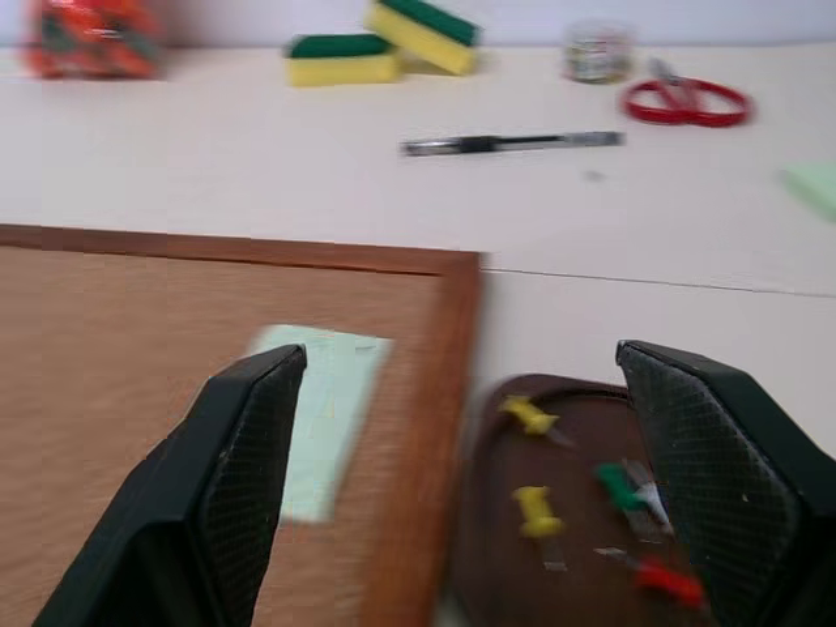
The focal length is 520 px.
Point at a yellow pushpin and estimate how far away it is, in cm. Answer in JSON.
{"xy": [536, 421], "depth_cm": 16.9}
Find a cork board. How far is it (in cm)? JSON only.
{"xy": [120, 320], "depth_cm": 22.4}
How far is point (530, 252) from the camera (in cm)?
26.3
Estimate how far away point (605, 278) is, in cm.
24.4
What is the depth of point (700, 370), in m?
0.078
